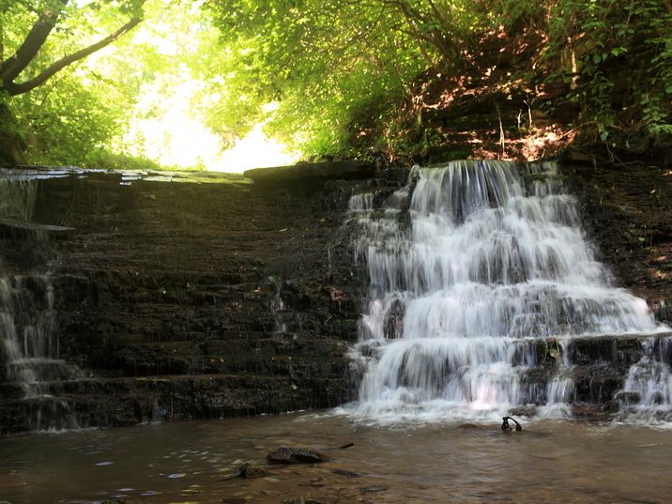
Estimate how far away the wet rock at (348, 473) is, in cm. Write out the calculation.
Opposite edges: (333, 470), (359, 476)
Actual size ≈ 16.4 cm
Apparent size = √((359 − 333)² + (476 − 470)²) = 27 px
Focal length ≈ 570 px
Distance from the camera = focal length × actual size / apparent size = 570 × 16.4 / 27 = 346.2 cm
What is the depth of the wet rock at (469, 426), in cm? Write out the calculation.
Opposite edges: (457, 426), (482, 426)
Actual size ≈ 21.2 cm
Apparent size = 482 − 457 = 25 px
Distance from the camera = focal length × actual size / apparent size = 570 × 21.2 / 25 = 483.4 cm
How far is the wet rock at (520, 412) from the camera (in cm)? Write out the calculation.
Opposite edges: (507, 412), (537, 410)
Actual size ≈ 28.4 cm
Apparent size = √((537 − 507)² + (412 − 410)²) = 30 px
Distance from the camera = focal length × actual size / apparent size = 570 × 28.4 / 30 = 539.6 cm
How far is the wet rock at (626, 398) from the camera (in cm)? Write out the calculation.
Opposite edges: (612, 398), (640, 398)
Actual size ≈ 26.8 cm
Apparent size = 640 − 612 = 28 px
Distance from the camera = focal length × actual size / apparent size = 570 × 26.8 / 28 = 545.6 cm
